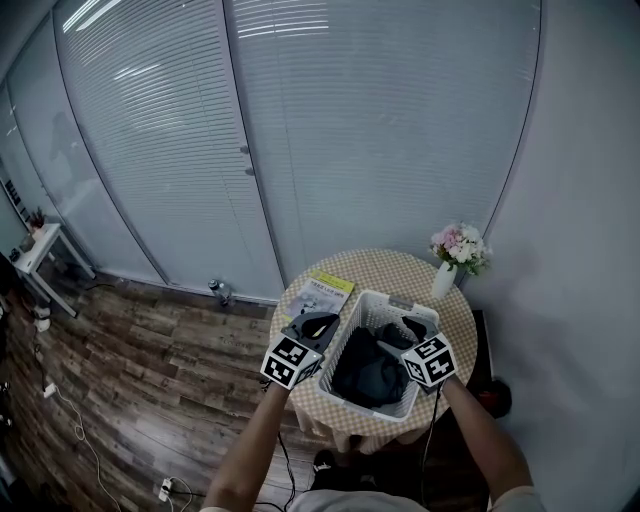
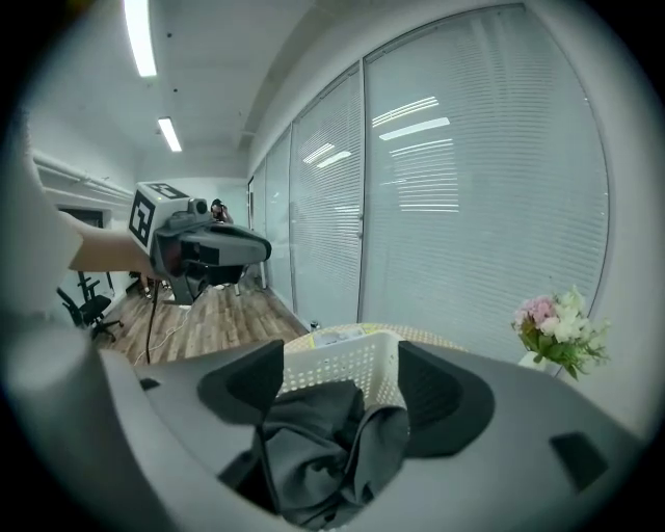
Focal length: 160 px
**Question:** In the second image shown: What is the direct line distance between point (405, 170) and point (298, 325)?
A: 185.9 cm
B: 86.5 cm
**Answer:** A

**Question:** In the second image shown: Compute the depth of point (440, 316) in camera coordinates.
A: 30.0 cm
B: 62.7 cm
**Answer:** B

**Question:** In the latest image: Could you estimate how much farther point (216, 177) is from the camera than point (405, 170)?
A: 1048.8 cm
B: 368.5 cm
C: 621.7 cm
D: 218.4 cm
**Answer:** D

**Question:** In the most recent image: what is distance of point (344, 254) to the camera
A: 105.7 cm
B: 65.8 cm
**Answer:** A

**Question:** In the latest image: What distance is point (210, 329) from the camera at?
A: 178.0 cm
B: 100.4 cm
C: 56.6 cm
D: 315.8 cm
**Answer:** A

